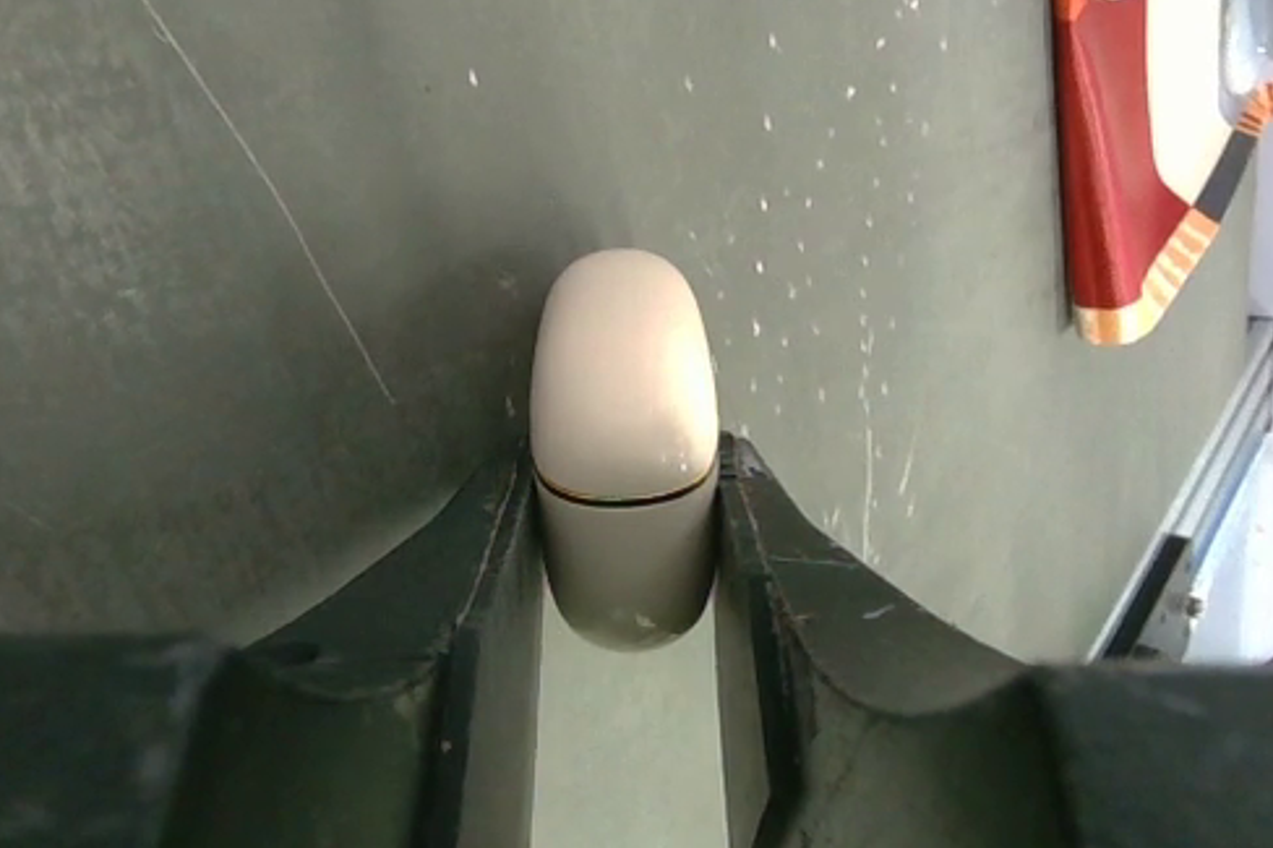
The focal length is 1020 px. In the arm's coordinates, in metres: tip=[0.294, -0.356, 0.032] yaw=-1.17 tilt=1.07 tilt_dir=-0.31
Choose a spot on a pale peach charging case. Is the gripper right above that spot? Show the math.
Pale peach charging case: at (624, 410)
Where the gripper would land: (542, 444)
Error right in the image ≈ -0.023 m (measured parallel to the ground, though from here the point appears right of the landing spot)
Error up in the image ≈ 0.015 m
Image right, in the arm's axes = (cos(yaw), sin(yaw)) = (cos(-1.17), sin(-1.17)) = (0.390, -0.921)
Image up, in the arm's axes = (-sin(yaw), cos(yaw)) = (0.921, 0.390)
Move = error right · image right + error up · image up = -0.023 · (0.390, -0.921) + 0.015 · (0.921, 0.390) = (0.005, 0.027) m
New position = tip + move = (0.294, -0.356) + (0.005, 0.027) = (0.299, -0.329) m
Distance to move = √(0.005² + 0.027²) = 0.027 m
Lined up (within 0.02 m)? 0.027 ≥ 0.02, so no
